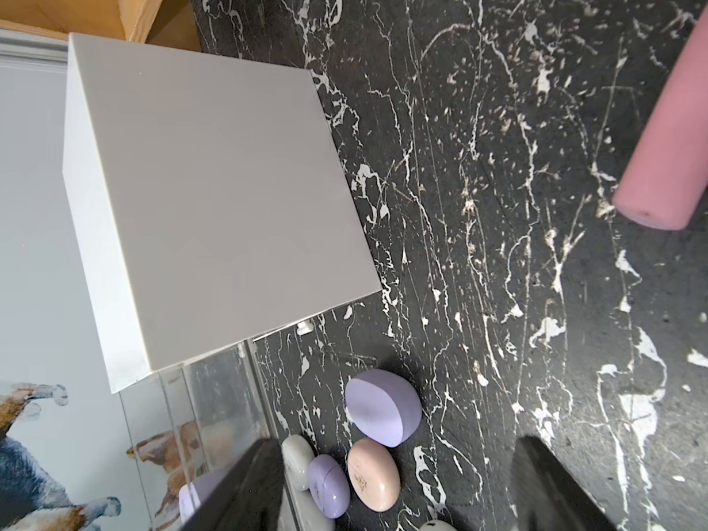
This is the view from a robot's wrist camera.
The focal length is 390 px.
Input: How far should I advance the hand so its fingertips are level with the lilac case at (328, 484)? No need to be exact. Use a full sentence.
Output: The forward distance from the fingertips along the gripper's axis to the lilac case at (328, 484) is 15 centimeters.
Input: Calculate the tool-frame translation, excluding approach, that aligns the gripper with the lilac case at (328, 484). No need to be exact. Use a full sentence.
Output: For a straight-on approach to the lilac case at (328, 484), shift the end effector 6 centimeters left and 25 centimeters down.
